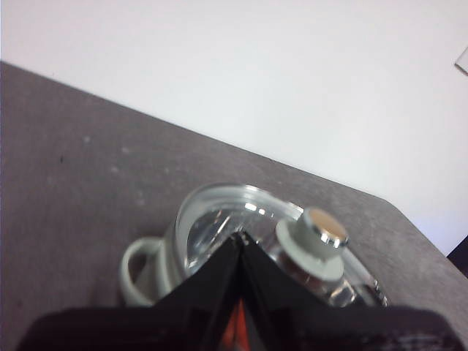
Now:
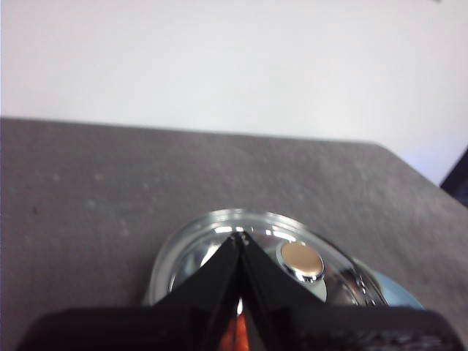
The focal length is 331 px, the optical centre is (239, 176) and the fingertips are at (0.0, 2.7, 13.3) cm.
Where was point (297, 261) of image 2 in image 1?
[324, 225]
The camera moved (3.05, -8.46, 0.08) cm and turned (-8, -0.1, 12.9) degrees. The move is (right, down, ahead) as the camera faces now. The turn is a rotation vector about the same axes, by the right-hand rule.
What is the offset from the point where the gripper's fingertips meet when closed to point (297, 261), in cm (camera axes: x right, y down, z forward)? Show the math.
Match in image 1: (324, 225)
Lens distortion: small
Without the rotation = (324, 225) rotated by (8, 0.1, -12.9) degrees = (328, 159)
Shift in y = 159 - 261 = -102 px
Pixels from centre = 159 - 176 = -17 px
Depth = (focal length * move down - pixels from centre * move ahead) / shift = (331 * (-8.46) - (-17) * 0.08) / (-102) = (-2800.26 - (-1.36)) / (-102) = -2798.9 / (-102) = 27.4 cm
Right of the camera = (x - centre x) * depth / focal length = (297 - 239) * 27.4 / 331 = 4.8 cm
Down from the camera = (y - centre y) * depth / focal length = (261 - 176) * 27.4 / 331 = 7.0 cm
Offset = (right, down, depth) - fingertips = (4.8, 7.0, 27.4) - (0.0, 2.7, 13.3) = (4.8, 4.3, 14.1) cm
Between the fingers? no
